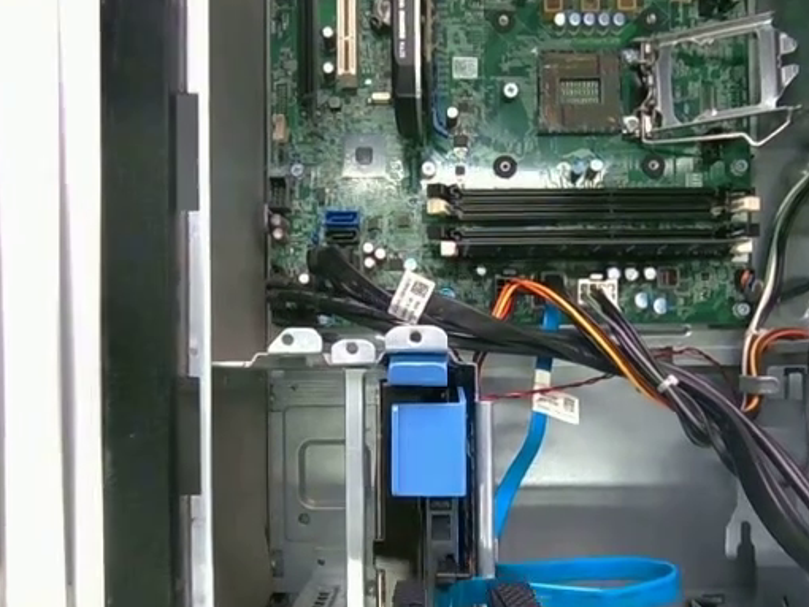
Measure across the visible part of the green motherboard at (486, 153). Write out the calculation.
Real span ≈ 24.3 cm
Opposite edges: (272, 153), (749, 153)
Apparent span = 749 − 272 = 477 px
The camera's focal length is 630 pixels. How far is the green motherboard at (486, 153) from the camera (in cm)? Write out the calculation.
Distance = focal length × real span ÷ apparent span = 630 × 24.3 ÷ 477 = 32.1 cm
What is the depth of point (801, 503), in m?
0.241
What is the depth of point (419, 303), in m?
0.249
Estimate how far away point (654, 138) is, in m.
0.317
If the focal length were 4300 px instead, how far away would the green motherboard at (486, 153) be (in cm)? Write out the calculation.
Distance = focal length × real span ÷ apparent span = 4300 × 24.3 ÷ 477 = 219.1 cm
